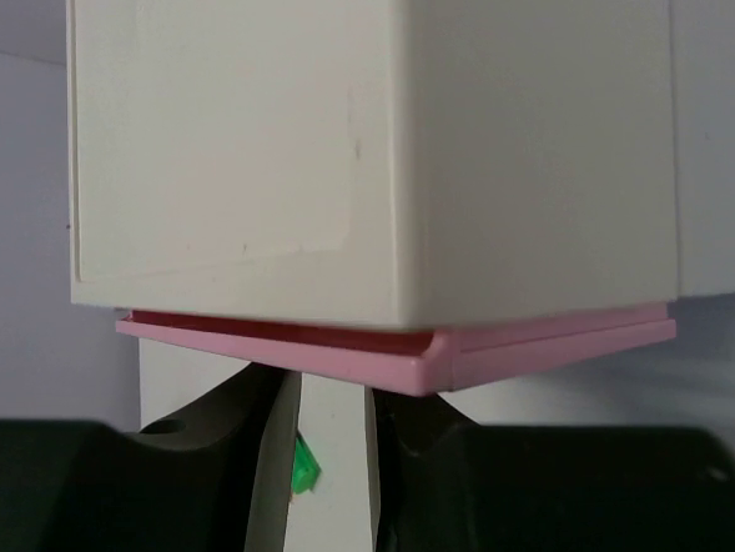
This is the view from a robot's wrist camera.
the camera and pixel (320,299) more than 5.7 in apart? (yes/no)
no
the camera and pixel (629,219) more than 7 in apart? (yes/no)
no
the camera and pixel (277,1) more than 5 in apart? (yes/no)
no
the camera and pixel (23,370) more than 60 in apart? (yes/no)
no
